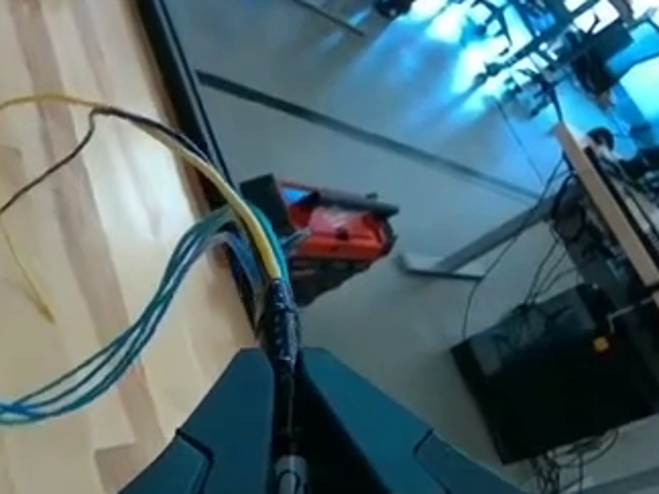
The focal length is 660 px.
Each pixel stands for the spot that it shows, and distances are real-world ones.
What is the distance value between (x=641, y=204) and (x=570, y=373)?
562mm

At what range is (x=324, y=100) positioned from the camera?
2703mm

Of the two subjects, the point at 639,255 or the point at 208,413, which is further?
the point at 639,255

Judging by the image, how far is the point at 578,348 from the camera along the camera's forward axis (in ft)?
7.055

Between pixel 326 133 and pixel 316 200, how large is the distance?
1.244 metres

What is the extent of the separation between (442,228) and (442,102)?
1.089 meters

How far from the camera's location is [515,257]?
9.902ft

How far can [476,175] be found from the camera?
141.86 inches

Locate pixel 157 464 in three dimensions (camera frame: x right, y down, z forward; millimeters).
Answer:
(-17, 22, 65)

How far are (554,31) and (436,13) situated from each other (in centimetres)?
69.7

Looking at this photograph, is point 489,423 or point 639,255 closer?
point 639,255

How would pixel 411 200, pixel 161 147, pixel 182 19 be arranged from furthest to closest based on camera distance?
1. pixel 411 200
2. pixel 182 19
3. pixel 161 147

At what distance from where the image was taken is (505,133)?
13.985 ft

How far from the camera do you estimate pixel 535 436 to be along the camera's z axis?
2.222 m

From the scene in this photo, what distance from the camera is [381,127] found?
2.984 meters

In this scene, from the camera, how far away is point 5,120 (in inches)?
15.24

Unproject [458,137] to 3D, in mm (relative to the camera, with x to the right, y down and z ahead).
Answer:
(668, -580, 3655)
